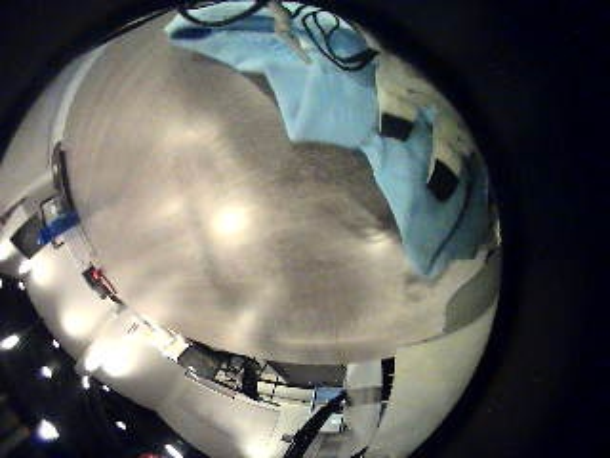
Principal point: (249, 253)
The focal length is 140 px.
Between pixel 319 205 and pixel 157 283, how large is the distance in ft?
0.980

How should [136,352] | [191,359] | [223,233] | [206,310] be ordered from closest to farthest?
[223,233] → [206,310] → [191,359] → [136,352]

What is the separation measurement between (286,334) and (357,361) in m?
0.158

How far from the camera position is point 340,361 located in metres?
0.186

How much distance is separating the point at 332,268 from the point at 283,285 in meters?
0.050

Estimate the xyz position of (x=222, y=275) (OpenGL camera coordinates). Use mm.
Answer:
(-30, -25, -162)

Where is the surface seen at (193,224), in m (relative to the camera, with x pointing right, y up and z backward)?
(-0.055, 0.030, -0.136)

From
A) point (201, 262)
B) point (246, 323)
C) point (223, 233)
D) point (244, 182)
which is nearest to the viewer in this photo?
point (244, 182)

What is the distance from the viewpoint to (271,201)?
0.323 feet

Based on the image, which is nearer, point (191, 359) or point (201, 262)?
point (201, 262)

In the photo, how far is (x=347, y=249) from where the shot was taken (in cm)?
9.5

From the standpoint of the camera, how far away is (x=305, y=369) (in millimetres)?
1988

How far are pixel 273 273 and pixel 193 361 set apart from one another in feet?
4.812

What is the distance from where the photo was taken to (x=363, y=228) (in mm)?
83

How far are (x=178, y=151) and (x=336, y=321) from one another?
236 millimetres

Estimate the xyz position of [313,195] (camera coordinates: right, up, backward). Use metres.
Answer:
(0.043, 0.039, -0.086)

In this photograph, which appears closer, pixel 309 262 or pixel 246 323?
pixel 309 262

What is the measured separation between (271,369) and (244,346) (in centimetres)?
337.4

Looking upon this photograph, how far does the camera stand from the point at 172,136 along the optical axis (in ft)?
0.304

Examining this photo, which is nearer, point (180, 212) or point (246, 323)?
point (180, 212)

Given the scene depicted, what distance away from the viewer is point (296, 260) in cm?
11.7

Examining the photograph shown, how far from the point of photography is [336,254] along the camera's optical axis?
10.1 cm

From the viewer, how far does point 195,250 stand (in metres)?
0.156
